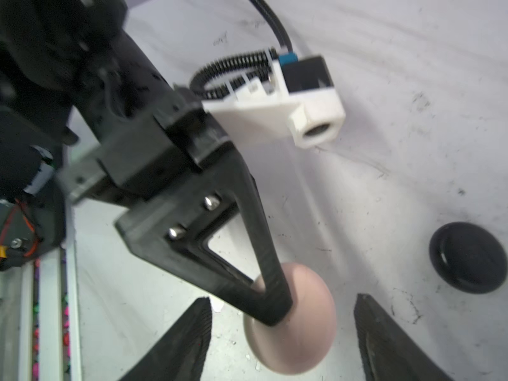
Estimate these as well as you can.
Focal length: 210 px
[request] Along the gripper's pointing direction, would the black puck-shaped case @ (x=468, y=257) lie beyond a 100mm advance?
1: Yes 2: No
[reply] 2
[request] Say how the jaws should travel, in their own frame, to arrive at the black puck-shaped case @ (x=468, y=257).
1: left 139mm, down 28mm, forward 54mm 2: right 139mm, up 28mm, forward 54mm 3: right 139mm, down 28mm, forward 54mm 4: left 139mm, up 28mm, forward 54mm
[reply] 3
